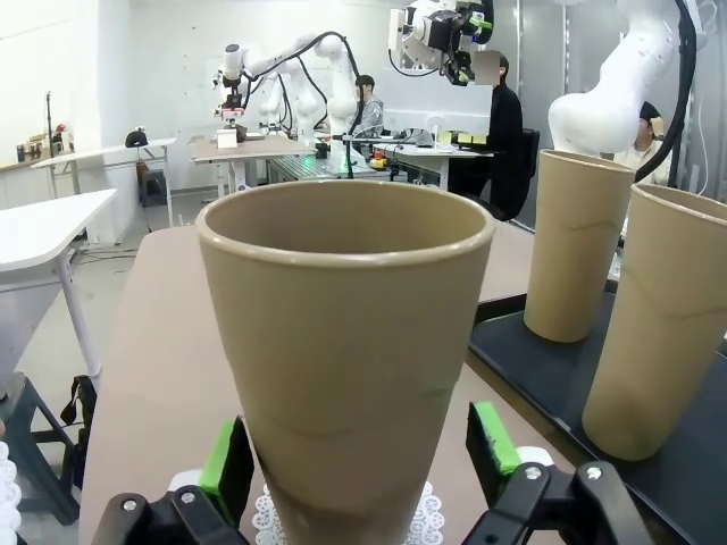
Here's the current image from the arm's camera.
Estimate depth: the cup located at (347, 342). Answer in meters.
0.089 meters.
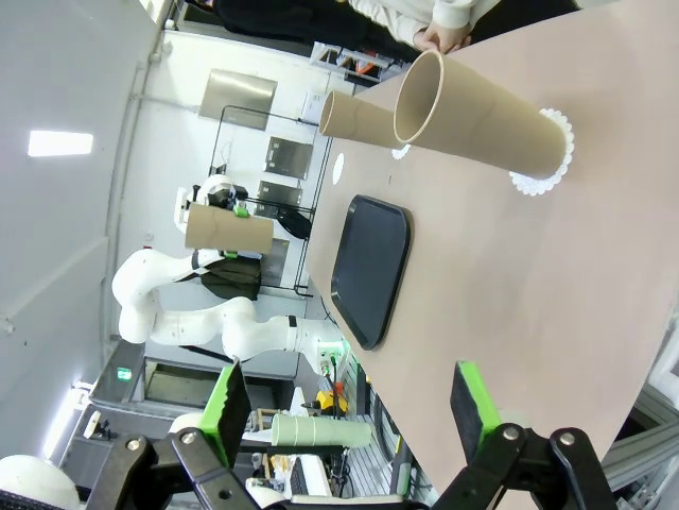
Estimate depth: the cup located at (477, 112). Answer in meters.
0.280 meters.
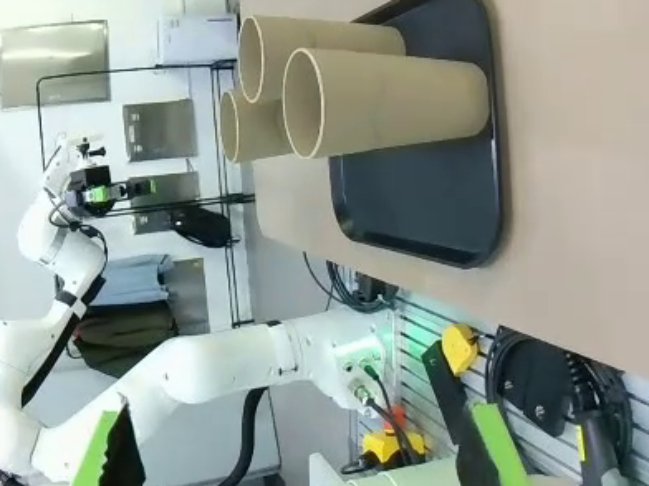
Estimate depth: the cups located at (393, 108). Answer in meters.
0.443 meters.
